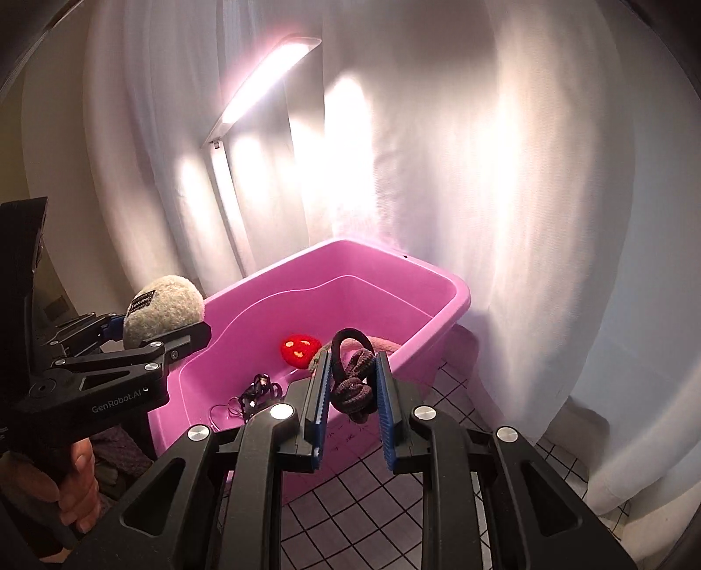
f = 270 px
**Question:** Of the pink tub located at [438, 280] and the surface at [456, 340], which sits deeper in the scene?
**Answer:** the surface at [456, 340]

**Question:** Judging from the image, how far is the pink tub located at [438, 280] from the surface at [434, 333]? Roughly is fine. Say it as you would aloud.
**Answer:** ten centimetres

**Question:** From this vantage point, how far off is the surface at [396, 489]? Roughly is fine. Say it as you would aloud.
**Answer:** twenty-seven centimetres

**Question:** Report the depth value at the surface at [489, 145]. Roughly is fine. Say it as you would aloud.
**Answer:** twenty-two centimetres

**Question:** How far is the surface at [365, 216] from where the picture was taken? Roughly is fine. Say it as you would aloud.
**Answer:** thirty-seven centimetres

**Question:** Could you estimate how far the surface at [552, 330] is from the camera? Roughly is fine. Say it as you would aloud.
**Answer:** seventeen centimetres

